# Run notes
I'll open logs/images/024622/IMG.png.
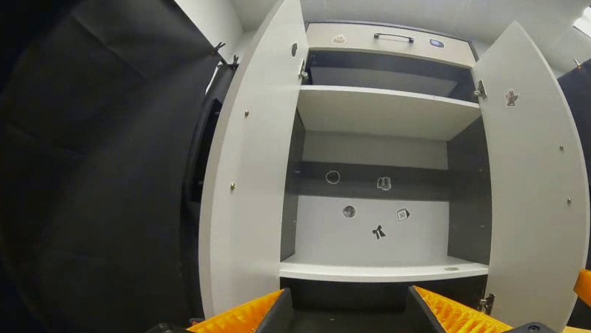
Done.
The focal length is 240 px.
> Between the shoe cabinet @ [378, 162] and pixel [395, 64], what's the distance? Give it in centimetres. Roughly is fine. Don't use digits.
Thirty-five centimetres
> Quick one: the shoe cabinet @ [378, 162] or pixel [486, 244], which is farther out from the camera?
The shoe cabinet @ [378, 162]
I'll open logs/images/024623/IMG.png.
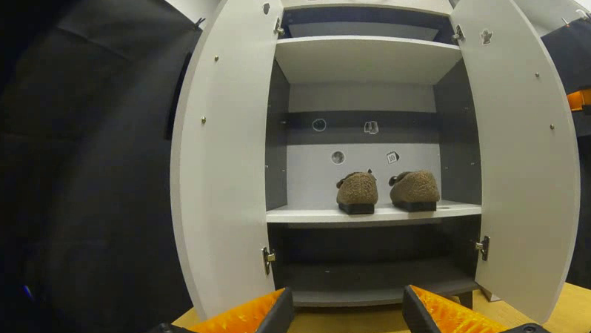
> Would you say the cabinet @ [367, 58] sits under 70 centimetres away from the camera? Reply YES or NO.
YES
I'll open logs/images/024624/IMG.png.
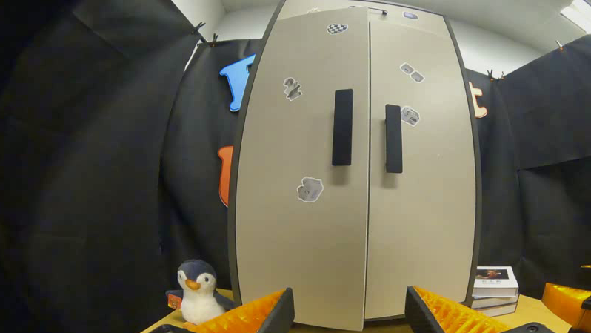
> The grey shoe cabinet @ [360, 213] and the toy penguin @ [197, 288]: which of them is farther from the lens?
The toy penguin
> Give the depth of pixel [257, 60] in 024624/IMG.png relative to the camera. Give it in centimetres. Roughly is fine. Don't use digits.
Forty-nine centimetres
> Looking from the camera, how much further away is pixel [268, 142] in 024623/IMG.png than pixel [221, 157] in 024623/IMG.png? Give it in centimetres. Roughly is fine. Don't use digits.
Twenty-two centimetres
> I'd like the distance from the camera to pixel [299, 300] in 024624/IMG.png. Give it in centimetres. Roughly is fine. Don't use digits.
Thirty-five centimetres
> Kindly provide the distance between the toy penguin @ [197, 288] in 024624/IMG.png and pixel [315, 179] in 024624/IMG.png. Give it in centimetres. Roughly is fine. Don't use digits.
Forty-two centimetres
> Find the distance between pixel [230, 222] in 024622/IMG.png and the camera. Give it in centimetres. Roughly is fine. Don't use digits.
Twenty-six centimetres
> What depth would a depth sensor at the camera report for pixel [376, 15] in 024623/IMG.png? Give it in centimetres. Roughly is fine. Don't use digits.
Fifty-three centimetres
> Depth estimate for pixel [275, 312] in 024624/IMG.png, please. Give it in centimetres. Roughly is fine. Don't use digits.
Eleven centimetres
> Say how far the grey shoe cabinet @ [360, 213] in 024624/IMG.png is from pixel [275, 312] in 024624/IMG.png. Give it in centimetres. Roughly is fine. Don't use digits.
Twenty-six centimetres
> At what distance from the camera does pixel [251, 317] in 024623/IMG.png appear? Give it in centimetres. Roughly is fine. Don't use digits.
Ten centimetres
